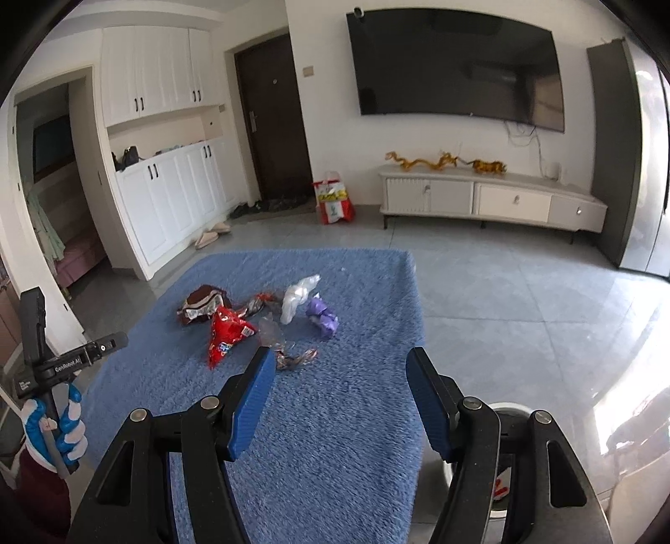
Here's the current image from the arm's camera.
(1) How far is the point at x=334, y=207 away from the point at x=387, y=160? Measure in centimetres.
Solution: 53 cm
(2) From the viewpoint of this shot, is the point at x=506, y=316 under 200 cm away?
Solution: yes
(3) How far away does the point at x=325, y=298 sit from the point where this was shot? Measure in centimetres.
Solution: 45 cm
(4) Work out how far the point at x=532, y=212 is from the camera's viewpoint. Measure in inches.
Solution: 53 in
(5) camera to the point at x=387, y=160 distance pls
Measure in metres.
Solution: 1.74 m
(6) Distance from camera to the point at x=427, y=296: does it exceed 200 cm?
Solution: no
